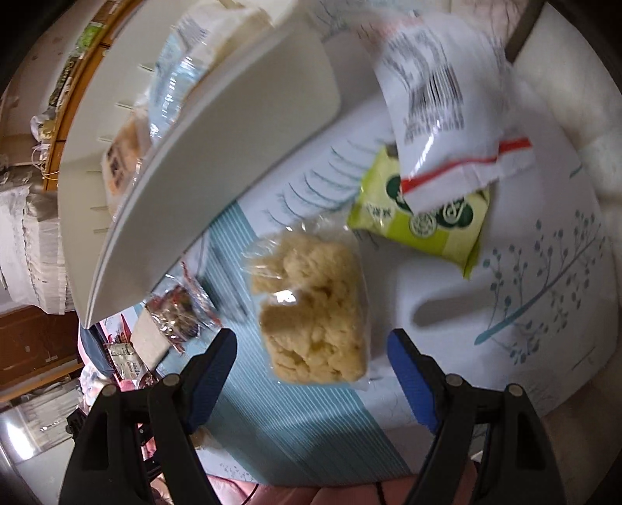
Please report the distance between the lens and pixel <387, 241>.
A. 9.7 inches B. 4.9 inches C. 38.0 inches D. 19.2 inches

B

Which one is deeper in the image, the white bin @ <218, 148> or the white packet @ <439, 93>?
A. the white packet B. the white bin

B

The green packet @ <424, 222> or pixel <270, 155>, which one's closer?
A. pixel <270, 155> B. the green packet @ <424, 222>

B

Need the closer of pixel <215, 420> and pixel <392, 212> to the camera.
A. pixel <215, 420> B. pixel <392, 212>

B

